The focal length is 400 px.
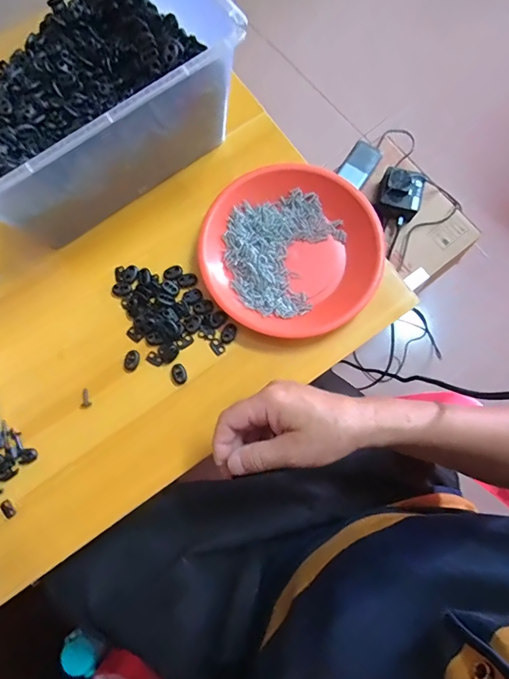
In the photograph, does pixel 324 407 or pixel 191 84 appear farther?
pixel 191 84

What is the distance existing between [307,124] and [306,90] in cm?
10.8

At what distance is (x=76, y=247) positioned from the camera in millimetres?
472

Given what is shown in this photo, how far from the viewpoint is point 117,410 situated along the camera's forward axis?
1.385 ft

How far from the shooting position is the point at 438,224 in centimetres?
73.5

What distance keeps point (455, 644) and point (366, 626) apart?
0.232ft

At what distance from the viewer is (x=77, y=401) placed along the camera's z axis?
0.424 metres

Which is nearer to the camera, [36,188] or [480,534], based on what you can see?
[480,534]

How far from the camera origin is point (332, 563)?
0.373m

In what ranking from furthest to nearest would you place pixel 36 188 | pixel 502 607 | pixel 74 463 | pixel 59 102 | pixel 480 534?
pixel 59 102
pixel 74 463
pixel 36 188
pixel 480 534
pixel 502 607

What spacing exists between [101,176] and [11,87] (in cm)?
20.5

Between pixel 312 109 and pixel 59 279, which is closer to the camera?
pixel 59 279

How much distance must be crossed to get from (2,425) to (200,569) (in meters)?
0.258

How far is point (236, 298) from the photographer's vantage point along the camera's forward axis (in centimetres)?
42.8

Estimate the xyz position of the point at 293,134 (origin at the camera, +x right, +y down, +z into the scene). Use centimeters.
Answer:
(12.7, -66.9, 130.4)

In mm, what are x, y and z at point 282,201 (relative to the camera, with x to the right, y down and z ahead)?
(32, -159, 458)

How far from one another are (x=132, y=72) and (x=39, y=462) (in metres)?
0.437

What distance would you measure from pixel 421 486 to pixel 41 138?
60.3cm

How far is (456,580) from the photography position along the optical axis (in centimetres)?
27.8

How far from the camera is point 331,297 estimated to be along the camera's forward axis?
1.424 feet

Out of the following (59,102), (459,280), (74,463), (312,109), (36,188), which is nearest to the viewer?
(36,188)

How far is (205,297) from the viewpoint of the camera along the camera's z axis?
44.2 cm

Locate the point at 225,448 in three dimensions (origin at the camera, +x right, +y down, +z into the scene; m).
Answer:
(-0.026, 0.096, 0.352)
